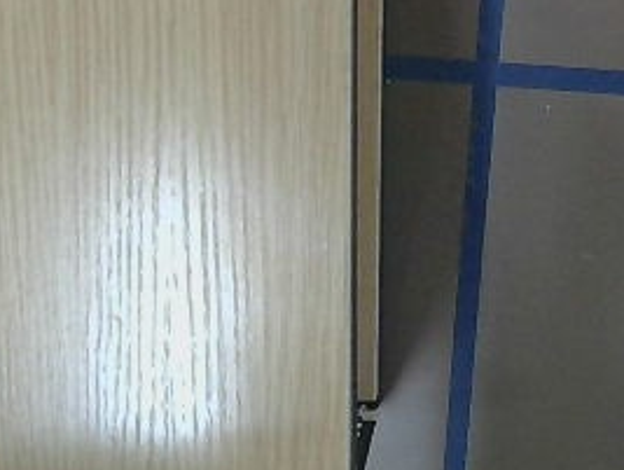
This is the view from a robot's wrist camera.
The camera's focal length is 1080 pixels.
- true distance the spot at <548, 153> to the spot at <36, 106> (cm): 21
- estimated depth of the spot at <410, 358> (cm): 48
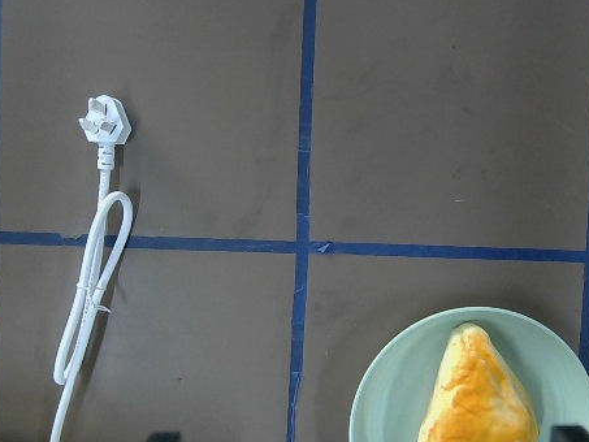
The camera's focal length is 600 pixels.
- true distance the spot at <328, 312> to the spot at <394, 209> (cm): 10
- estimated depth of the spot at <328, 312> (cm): 49
